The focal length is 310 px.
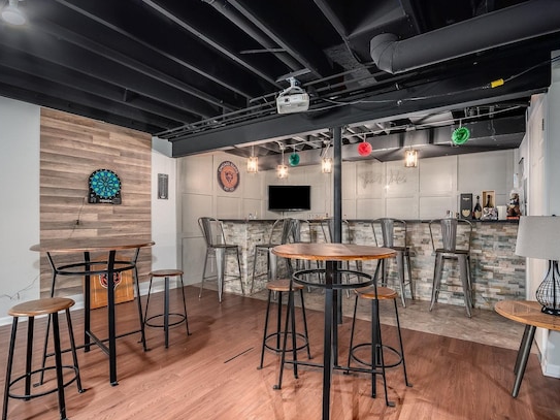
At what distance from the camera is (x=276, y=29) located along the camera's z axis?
2267 mm

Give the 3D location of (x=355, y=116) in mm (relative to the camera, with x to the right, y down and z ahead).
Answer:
(846, -1049, 3393)

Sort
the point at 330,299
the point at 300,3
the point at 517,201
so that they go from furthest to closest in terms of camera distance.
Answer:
the point at 517,201, the point at 300,3, the point at 330,299

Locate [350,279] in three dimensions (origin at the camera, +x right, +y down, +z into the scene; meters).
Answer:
(1.08, 1.06, 4.63)

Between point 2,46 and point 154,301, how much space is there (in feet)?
10.8

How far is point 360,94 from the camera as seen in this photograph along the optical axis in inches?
130

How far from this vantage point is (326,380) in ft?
5.77

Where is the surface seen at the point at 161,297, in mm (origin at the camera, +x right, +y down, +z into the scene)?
(-1774, 1317, 4645)

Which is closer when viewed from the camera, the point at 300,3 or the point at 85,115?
the point at 300,3

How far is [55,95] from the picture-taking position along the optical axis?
3562mm

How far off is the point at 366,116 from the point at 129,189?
3.63m

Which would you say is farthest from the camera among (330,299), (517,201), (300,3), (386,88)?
(517,201)

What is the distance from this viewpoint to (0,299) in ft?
11.7

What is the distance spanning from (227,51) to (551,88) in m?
2.60

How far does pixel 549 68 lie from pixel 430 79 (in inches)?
34.2

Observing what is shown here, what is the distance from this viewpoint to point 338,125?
3539 mm

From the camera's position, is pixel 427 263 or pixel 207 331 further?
pixel 427 263

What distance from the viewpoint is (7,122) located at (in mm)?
3656

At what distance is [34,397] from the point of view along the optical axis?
6.54 feet

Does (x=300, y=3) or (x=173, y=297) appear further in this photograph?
(x=173, y=297)

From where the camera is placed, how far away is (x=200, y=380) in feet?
7.64

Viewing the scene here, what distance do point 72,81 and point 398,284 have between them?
4875mm

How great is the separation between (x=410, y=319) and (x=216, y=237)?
3.58 meters
